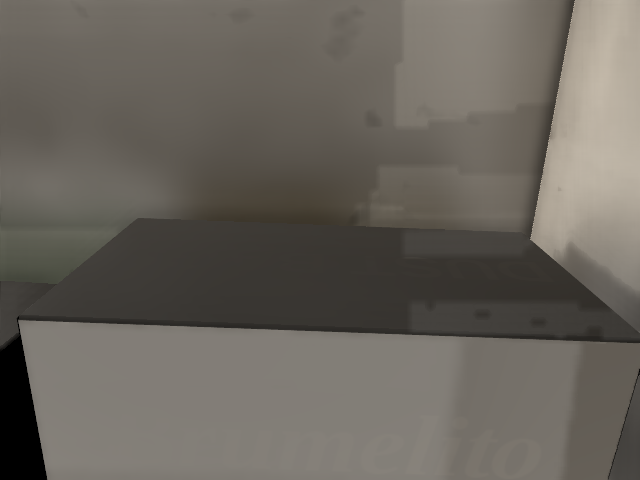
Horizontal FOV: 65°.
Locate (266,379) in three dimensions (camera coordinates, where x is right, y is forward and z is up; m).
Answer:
(-0.011, 0.106, -0.030)

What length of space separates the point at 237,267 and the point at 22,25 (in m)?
0.125

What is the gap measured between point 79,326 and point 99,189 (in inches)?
4.15

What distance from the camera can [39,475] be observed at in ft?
0.507

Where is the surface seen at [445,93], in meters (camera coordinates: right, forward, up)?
(0.045, 0.181, 0.053)

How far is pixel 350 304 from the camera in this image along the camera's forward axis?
0.369ft

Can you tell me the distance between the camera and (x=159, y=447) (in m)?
0.112

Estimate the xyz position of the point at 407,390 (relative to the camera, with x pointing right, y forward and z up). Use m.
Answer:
(0.019, 0.107, -0.032)

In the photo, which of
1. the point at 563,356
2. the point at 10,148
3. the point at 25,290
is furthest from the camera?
the point at 10,148

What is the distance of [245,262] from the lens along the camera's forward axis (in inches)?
5.26

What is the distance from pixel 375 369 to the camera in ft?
0.345

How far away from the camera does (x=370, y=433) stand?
0.111 meters

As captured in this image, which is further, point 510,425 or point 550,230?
point 550,230

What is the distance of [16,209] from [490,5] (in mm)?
192

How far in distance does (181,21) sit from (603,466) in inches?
7.08

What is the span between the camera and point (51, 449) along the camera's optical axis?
0.113m

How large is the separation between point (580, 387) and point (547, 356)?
11mm

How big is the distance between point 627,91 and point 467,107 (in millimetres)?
55

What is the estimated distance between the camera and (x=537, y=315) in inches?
4.36

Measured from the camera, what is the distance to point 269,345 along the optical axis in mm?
103

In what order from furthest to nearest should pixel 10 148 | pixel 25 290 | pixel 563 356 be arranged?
pixel 10 148 > pixel 25 290 > pixel 563 356

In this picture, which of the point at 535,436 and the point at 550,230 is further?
the point at 550,230

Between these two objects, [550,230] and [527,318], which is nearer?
[527,318]
